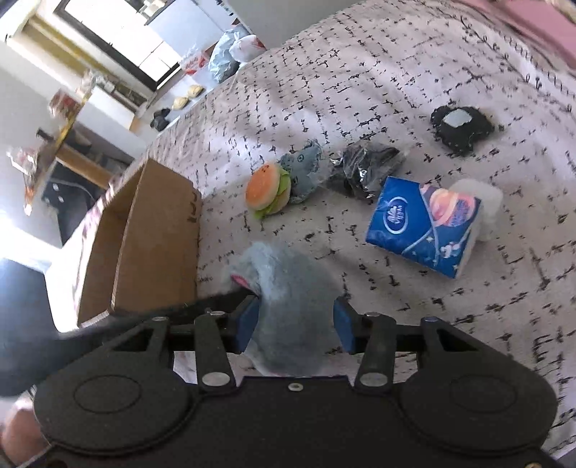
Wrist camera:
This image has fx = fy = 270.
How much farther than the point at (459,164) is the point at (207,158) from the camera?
Roughly 8.6 inches farther from the camera.

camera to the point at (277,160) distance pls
I'd say 12.3 inches.

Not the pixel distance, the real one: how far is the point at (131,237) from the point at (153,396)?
Roughly 9.3 inches in a straight line.

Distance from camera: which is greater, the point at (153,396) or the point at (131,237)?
The point at (131,237) is farther.

